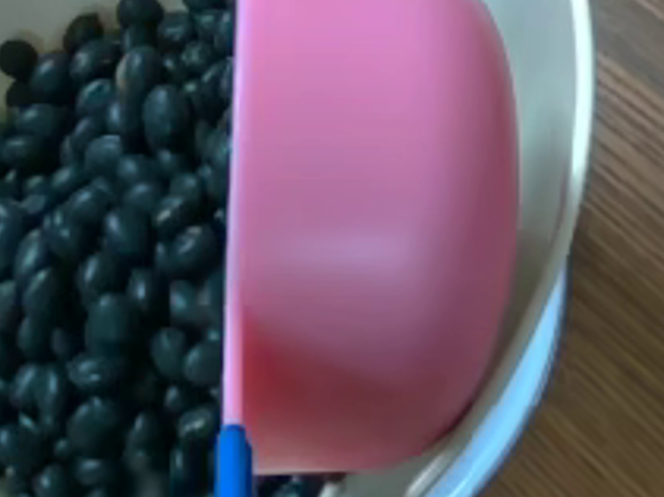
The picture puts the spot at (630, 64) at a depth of 24.2 centimetres.
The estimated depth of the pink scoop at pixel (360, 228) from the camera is 12.1 centimetres.
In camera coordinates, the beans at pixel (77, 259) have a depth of 19.6 centimetres.
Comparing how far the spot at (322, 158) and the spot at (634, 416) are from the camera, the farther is the spot at (634, 416).
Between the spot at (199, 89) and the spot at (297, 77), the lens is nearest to the spot at (297, 77).
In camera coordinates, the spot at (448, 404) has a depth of 13.2 centimetres.
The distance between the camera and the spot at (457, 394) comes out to 13.2 centimetres.
